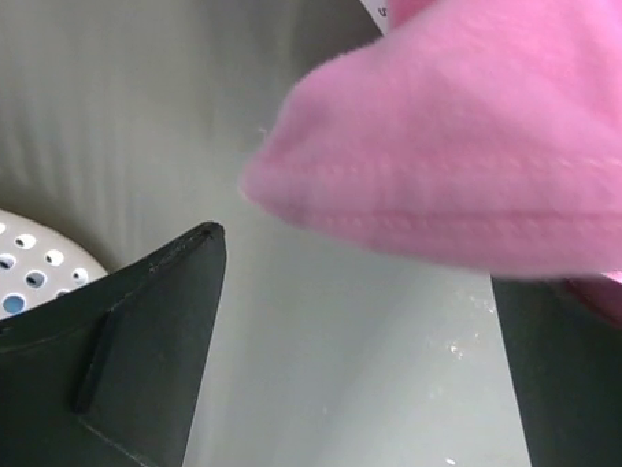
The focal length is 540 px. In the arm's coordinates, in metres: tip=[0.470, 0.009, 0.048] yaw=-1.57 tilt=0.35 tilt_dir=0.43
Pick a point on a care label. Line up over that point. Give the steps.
Care label: at (369, 3)
Where the gripper would land: (367, 182)
Gap right in the image ≈ 0.001 m
Gap up in the image ≈ 0.058 m
Image right, in the arm's axes = (cos(yaw), sin(yaw)) = (cos(-1.57), sin(-1.57)) = (0.001, -1.000)
Image up, in the arm's axes = (-sin(yaw), cos(yaw)) = (1.000, 0.001)
Move = gap right × image right + gap up × image up = 0.001 × (0.001, -1.000) + 0.058 × (1.000, 0.001) = (0.058, -0.001) m
New position = tip + move = (0.470, 0.009) + (0.058, -0.001) = (0.528, 0.008) m
Length of the move = √(0.058² + (-0.001)²) = 0.058 m
Lined up to begin with (within 0.02 m)? 0.058 ≥ 0.02, so no
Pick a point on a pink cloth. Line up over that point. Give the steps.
Pink cloth: at (565, 115)
Where the gripper would land: (367, 182)
Gap right in the image ≈ 0.041 m
Gap up in the image ≈ 0.056 m
Image right, in the arm's axes = (cos(yaw), sin(yaw)) = (cos(-1.57), sin(-1.57)) = (0.001, -1.000)
Image up, in the arm's axes = (-sin(yaw), cos(yaw)) = (1.000, 0.001)
Move = gap right × image right + gap up × image up = 0.041 × (0.001, -1.000) + 0.056 × (1.000, 0.001) = (0.056, -0.041) m
New position = tip + move = (0.470, 0.009) + (0.056, -0.041) = (0.526, -0.032) m
Length of the move = √(0.056² + (-0.041)²) = 0.069 m
Lined up to begin with (within 0.02 m)? 0.069 ≥ 0.02, so no
